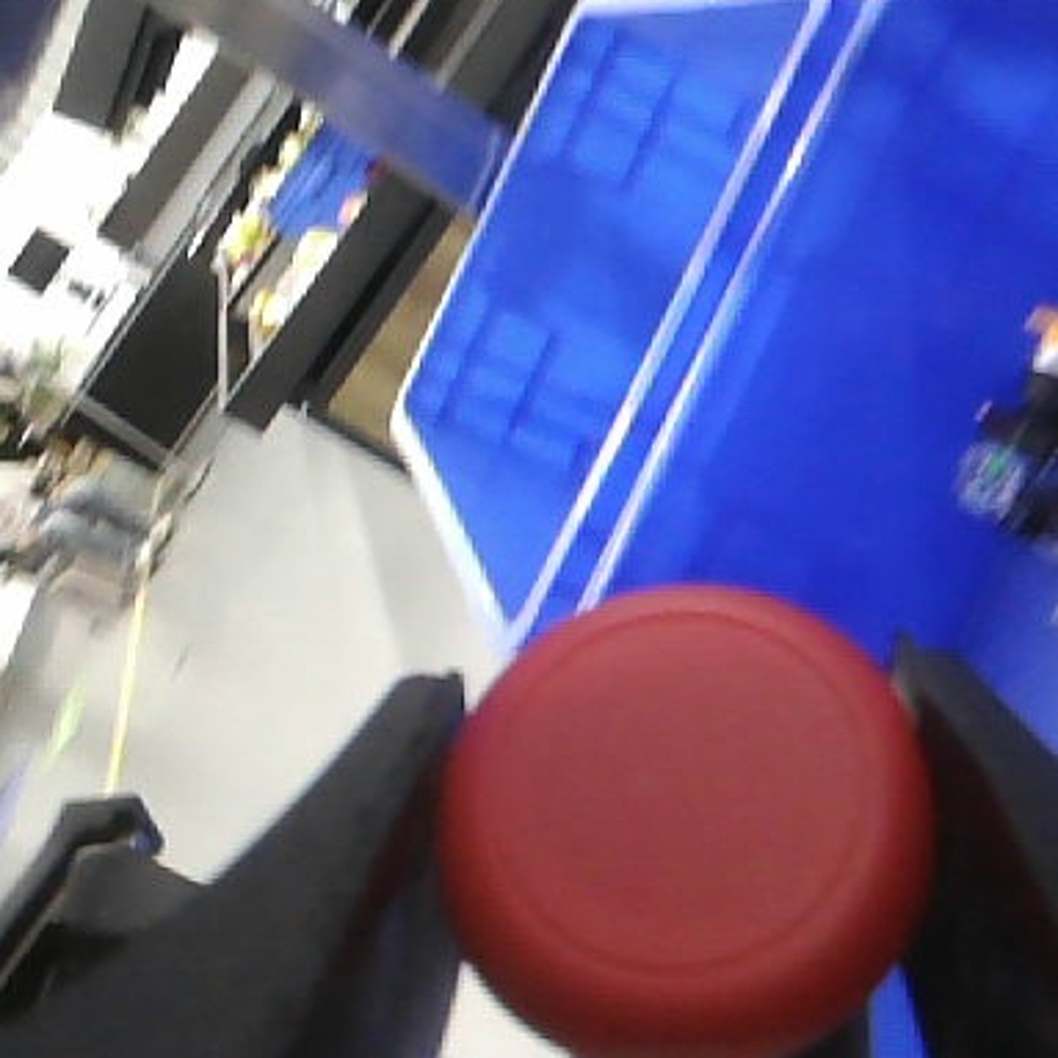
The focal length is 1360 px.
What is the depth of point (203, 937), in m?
0.076
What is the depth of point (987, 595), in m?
0.562
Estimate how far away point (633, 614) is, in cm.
11.3
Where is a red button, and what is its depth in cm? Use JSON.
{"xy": [689, 802], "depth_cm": 10.1}
